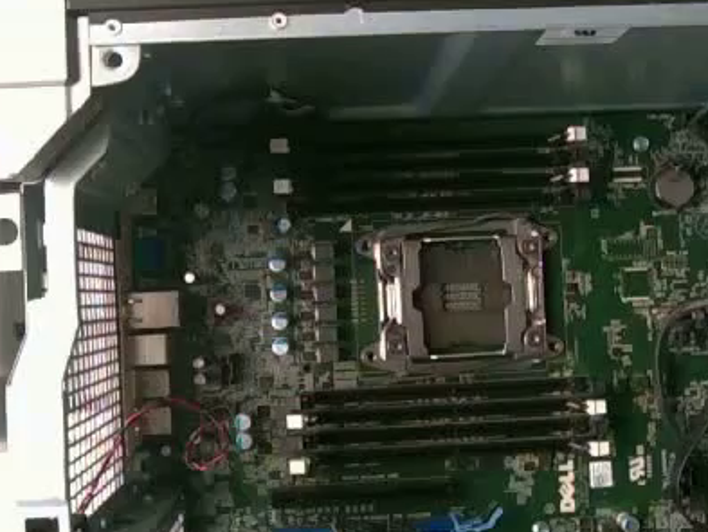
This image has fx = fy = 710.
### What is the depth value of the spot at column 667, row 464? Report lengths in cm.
36.5 centimeters.

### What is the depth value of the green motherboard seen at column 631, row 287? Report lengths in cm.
36.9 centimeters.

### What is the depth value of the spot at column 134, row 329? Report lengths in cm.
33.0 centimeters.

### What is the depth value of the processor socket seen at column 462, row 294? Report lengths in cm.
36.2 centimeters.

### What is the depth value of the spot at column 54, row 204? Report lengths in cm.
22.5 centimeters.

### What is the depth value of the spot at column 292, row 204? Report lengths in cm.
36.0 centimeters.

